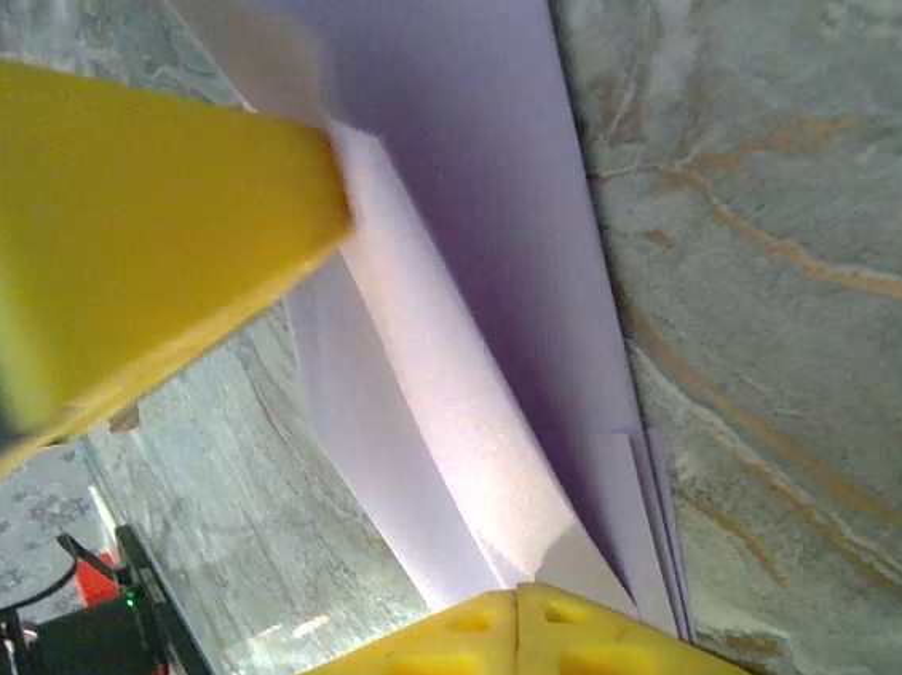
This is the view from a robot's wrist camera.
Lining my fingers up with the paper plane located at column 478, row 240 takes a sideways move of 0.005 m to the left.
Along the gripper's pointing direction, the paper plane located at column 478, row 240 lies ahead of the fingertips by 0.015 m.
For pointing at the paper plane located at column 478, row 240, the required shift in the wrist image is up.
